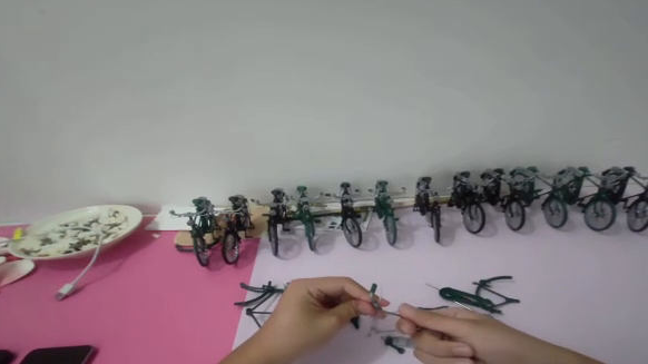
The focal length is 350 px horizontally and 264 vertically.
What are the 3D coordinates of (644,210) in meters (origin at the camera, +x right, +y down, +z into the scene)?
(0.501, 0.056, 0.524)

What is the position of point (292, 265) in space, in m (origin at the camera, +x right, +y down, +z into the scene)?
(-0.049, 0.166, 0.510)

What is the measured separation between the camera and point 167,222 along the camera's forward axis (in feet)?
2.285

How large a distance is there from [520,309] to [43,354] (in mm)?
679

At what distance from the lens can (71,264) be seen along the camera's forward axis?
59.0 cm

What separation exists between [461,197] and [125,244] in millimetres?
606

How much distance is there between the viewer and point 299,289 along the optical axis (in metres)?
0.301

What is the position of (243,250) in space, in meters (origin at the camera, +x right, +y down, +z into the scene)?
(-0.132, 0.149, 0.568)

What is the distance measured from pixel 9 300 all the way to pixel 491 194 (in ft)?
2.664

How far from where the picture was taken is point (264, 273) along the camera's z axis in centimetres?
49.5

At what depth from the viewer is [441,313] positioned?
291mm

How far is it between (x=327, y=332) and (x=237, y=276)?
27.1 centimetres

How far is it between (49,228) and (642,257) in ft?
3.210

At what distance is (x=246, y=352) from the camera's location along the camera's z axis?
0.266 meters

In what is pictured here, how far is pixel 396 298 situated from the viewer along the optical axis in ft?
1.353

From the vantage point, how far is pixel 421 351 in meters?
0.267

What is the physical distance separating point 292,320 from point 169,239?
0.435 m

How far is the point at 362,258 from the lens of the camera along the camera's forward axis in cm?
51.3
